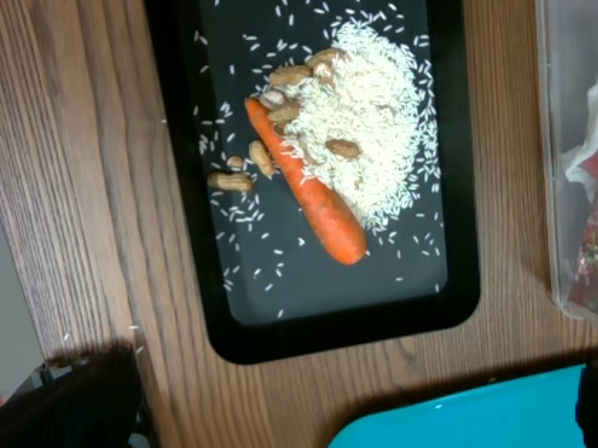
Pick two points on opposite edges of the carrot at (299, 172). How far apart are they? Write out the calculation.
Actual size ≈ 12.8 cm
Opposite edges: (250, 99), (358, 259)
Size in the image = √((358 - 250)² + (259 - 99)²) = 193 px
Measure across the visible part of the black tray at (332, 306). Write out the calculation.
Actual size ≈ 20.4 cm
Opposite edges: (177, 160), (470, 140)
Size in the image = √((470 - 177)² + (160 - 140)²) = 294 px
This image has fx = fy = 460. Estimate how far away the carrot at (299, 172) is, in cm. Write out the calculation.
Depth = focal length × actual size / size in the image = 460 × 12.8 / 193 = 30.5 cm
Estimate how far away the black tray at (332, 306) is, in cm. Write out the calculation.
Depth = focal length × actual size / size in the image = 460 × 20.4 / 294 = 31.9 cm
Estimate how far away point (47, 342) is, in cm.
31.3
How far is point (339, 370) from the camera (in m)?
0.357
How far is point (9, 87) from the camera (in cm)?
28.1
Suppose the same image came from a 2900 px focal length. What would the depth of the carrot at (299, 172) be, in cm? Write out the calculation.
Depth = focal length × actual size / size in the image = 2900 × 12.8 / 193 = 192.3 cm
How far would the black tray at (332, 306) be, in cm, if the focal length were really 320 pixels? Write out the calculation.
Depth = focal length × actual size / size in the image = 320 × 20.4 / 294 = 22.2 cm
